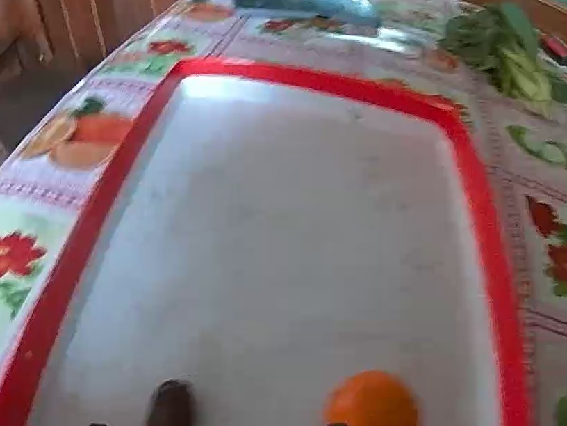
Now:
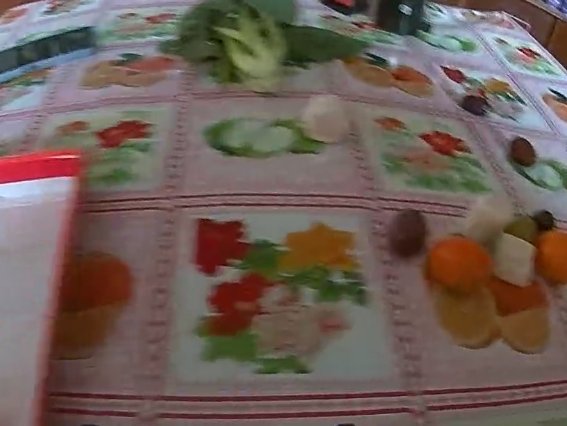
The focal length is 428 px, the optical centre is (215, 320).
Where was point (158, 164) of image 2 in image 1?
[482, 141]
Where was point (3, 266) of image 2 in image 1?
[385, 173]
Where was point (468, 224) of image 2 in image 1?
out of view
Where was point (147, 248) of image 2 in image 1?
[498, 201]
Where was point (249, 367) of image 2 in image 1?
out of view
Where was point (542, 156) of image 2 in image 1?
out of view
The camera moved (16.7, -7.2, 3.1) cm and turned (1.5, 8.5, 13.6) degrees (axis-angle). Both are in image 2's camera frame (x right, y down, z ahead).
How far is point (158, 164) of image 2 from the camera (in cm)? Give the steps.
Match in image 1: (482, 141)
Lens distortion: too large to triangulate
Estimated depth: about 26.4 cm
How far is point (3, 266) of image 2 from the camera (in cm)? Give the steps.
Match in image 1: (385, 173)
Lens distortion: too large to triangulate
Estimated depth: about 22.3 cm
